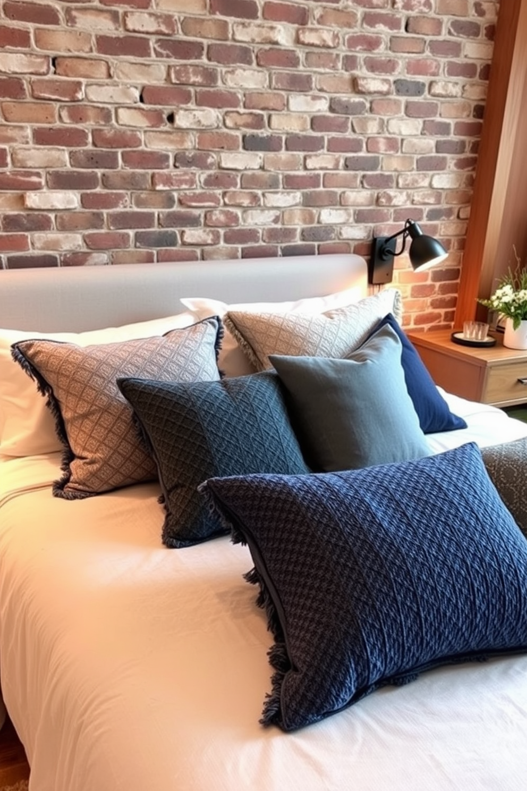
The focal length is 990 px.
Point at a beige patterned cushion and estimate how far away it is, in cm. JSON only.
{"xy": [105, 403], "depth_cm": 275.4}
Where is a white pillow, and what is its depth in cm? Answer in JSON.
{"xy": [231, 345], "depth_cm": 316.2}
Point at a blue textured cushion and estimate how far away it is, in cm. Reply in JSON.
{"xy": [210, 442], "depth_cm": 258.0}
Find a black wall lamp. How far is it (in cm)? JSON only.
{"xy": [416, 252], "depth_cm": 359.1}
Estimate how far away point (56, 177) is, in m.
3.193
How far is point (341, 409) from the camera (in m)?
2.752
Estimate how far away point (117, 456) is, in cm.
274.7
